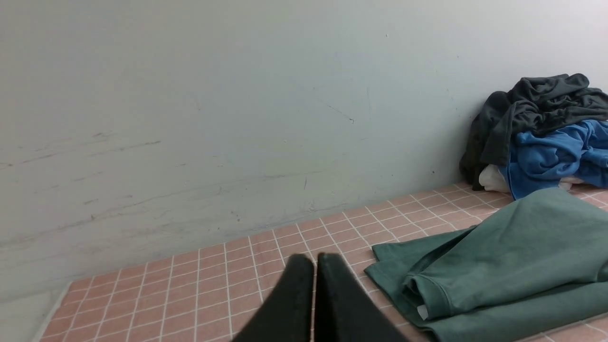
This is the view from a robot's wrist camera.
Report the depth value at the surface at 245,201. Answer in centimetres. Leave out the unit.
81
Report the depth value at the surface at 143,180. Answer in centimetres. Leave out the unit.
75
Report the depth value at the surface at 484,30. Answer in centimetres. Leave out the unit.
79
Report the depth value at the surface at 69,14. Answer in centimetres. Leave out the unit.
63
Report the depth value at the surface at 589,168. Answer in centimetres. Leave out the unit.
74
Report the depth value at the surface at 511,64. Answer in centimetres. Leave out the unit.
83
